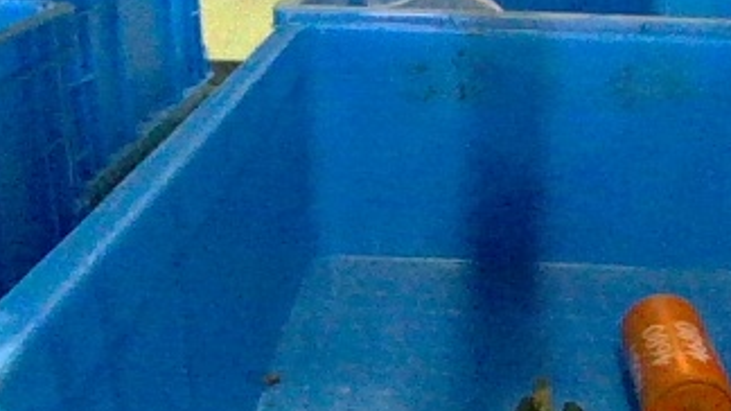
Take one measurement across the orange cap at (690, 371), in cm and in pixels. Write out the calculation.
True size ≈ 4.2 cm
Edge pixels: (634, 385), (723, 363)
Apparent size = sqrt((723 - 634)^2 + (385 - 363)^2) = 92 px
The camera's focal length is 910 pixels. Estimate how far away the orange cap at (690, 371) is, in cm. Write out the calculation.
Distance from the camera = focal length * true size / apparent size = 910 * 4.2 / 92 = 41.5 cm
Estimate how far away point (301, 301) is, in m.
0.544
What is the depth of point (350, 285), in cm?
56.3
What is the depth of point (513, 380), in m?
0.481
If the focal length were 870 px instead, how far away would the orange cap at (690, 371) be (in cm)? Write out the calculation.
Distance from the camera = focal length * true size / apparent size = 870 * 4.2 / 92 = 39.7 cm
